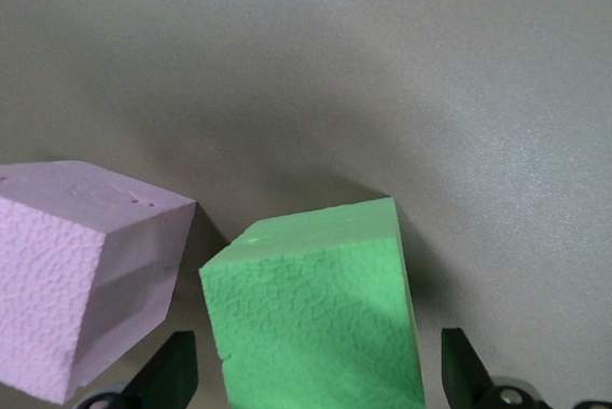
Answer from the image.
[request] Side offset from my fingertips to the pink block at [92, 235]?
[reply] left by 6.6 centimeters
[request] What's the depth of the green block at [307, 294] in this frame?
[reply] 11.6 centimeters
[request] Find the gripper displacement, left-right and up-down in the camera view, that aligns it with the green block at [307, 294].
[reply] left by 0.1 centimeters, up by 3.4 centimeters
[request] To point directly at the pink block at [92, 235], which way does the arm need to shift in the wrist camera view, upward or downward?
[reply] up
